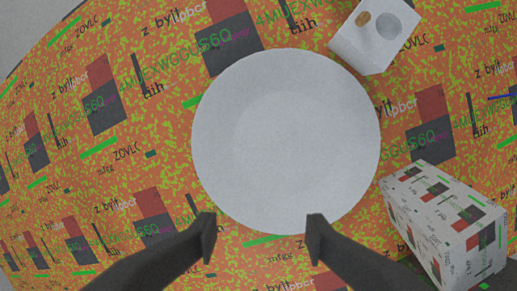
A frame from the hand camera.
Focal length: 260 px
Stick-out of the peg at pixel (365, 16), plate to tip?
about 2 cm
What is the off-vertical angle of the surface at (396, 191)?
about 0 degrees
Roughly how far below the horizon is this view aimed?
about 77 degrees
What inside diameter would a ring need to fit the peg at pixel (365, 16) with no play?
about 1 cm
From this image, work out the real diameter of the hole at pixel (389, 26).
about 3 cm
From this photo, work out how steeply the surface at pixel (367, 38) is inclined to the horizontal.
about 0 degrees
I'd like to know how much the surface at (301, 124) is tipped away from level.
about 0 degrees
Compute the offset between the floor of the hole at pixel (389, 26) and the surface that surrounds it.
about 1 cm
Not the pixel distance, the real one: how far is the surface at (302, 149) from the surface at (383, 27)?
about 18 cm
